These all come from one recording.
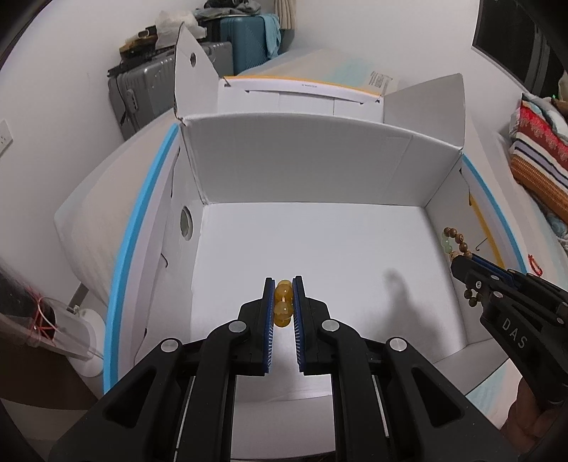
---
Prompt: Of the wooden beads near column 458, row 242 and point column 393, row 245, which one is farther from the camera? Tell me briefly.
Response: Point column 393, row 245, by depth.

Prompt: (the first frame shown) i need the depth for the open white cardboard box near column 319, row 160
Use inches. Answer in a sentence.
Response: I'd estimate 8.6 in.

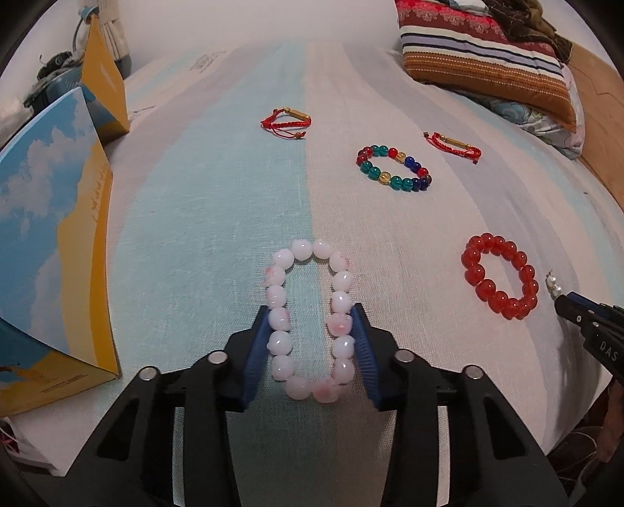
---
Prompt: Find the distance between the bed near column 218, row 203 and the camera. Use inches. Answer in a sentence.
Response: It's about 6.3 in away.

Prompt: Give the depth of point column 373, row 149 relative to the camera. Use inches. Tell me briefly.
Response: Close to 7.9 in.

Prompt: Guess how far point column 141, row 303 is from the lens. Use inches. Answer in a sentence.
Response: It's about 4.6 in away.

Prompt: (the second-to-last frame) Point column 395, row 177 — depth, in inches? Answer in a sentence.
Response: I'd say 9.5 in.

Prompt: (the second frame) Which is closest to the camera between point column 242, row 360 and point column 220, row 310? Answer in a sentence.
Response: That would be point column 242, row 360.

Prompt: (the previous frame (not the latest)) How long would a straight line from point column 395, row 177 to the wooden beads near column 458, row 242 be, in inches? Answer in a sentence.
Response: It comes to 5.2 in.

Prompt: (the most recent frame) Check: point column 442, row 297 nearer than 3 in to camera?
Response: no

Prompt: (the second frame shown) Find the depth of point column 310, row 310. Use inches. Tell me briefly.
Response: Estimated at 4.7 in.

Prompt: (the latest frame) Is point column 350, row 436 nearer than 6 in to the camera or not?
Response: yes

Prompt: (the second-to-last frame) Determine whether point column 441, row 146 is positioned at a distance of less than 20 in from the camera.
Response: yes

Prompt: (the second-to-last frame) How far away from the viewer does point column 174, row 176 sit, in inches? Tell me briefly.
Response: Around 6.4 in.

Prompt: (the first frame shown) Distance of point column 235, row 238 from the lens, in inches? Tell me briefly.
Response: 9.4 in.

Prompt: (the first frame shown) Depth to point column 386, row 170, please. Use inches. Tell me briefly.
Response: 9.1 in.

